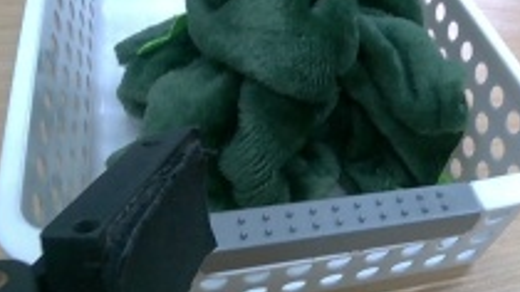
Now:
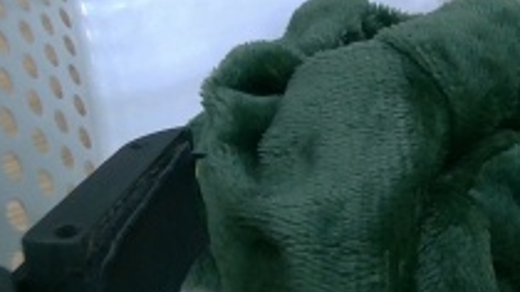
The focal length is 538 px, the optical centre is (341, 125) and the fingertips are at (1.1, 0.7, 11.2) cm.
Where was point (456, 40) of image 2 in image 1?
out of view
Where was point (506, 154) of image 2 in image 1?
[379, 17]
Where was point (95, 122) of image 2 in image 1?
[98, 36]
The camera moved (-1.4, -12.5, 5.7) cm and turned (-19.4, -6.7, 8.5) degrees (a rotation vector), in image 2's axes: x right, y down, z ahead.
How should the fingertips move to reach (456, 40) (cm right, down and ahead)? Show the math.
In image 1: out of view, so can't triangulate
Estimated depth ≈ 11.9 cm
Right of the camera = (x - centre x) · depth / focal length = (456 - 341) · 11.9 / 538 = 2.5 cm
Down from the camera = (y - centre y) · depth / focal length = (40 - 125) · 11.9 / 538 = -1.9 cm
From the fingertips = (right, down, depth) - fingertips = (2.5, -1.9, 11.9) - (1.1, 0.7, 11.2) = (1.4, -2.6, 0.7) cm
Between the fingers? no
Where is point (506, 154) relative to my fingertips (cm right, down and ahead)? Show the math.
In image 1: (379, 17)
Lens distortion: small
Corrected for the turn = (379, 17) rotated by (19.4, 6.7, -8.5) degrees = (419, -209)
Shift in y = -209 - 154 = -363 px
Pixels from centre = -209 - 125 = -334 px
Depth = (focal length · move down - pixels from centre · move ahead) / shift = (538 · (-12.5) - (-334) · 5.7) / (-363) = (-6725 - (-1903.8)) / (-363) = -4821.2 / (-363) = 13.3 cm
Right of the camera = (x - centre x) · depth / focal length = (506 - 341) · 13.3 / 538 = 4.1 cm
Down from the camera = (y - centre y) · depth / focal length = (154 - 125) · 13.3 / 538 = 0.7 cm
From the fingertips = (right, down, depth) - fingertips = (4.1, 0.7, 13.3) - (1.1, 0.7, 11.2) = (3.0, 0.0, 2.1) cm
Between the fingers? no
